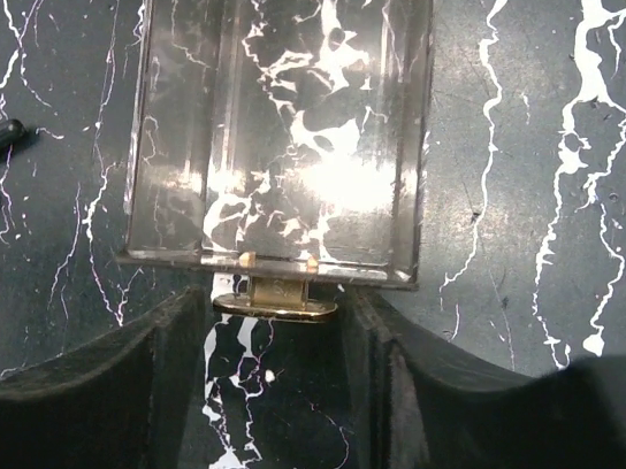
What's the depth to the point at (361,173)? Round it. Spell it out.
Answer: Eighteen centimetres
Estimate how far from the lens the point at (30,24) is. Round it. Spell it out.
Answer: Nineteen centimetres
In this picture, how far from the camera is the point at (411,101)? Round it. Spell it out.
Answer: Eighteen centimetres
I'd like the distance from the camera to the point at (625,62). Round it. Spell it out.
Answer: Seventeen centimetres
Say how far the point at (411,101) is from the point at (328,138). Round it. Spell it out.
Answer: Four centimetres
For this image, determine the depth of the point at (384,150). Round it. Spell it out.
Answer: Eighteen centimetres
